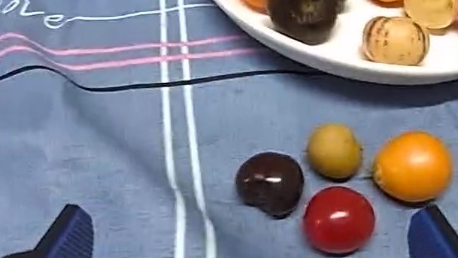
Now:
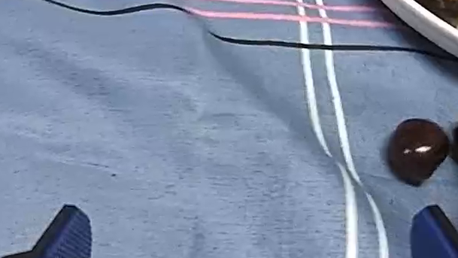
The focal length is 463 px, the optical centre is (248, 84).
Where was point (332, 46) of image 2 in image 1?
[191, 81]
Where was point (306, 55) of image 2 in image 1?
[166, 93]
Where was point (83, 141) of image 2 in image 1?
out of view
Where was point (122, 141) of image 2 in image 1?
out of view
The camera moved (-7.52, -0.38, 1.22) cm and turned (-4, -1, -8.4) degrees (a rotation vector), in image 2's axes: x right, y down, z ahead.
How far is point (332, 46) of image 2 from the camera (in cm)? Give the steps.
Same point in image 1: (191, 81)
Lens distortion: small
Without the rotation = (191, 81) rotated by (4, 1, 8.4) degrees = (202, 41)
Shift in x = 202 − 332 = -130 px
Pixels from centre = 202 − 248 = -46 px
Depth = (focal length × move right − pixels from centre × move ahead) / shift = (463 × (-7.52) − (-46) × 1.22) / (-130) = (-3481.76 − (-56.12)) / (-130) = -3425.64 / (-130) = 26.4 cm
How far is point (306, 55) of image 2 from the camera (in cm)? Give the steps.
Same point in image 1: (166, 93)
Lens distortion: small
Without the rotation = (166, 93) rotated by (4, 1, 8.4) degrees = (176, 49)
Shift in x = 176 − 306 = -130 px
Pixels from centre = 176 − 248 = -72 px
Depth = (focal length × move right − pixels from centre × move ahead) / shift = (463 × (-7.52) − (-72) × 1.22) / (-130) = (-3481.76 − (-87.84)) / (-130) = -3393.92 / (-130) = 26.1 cm
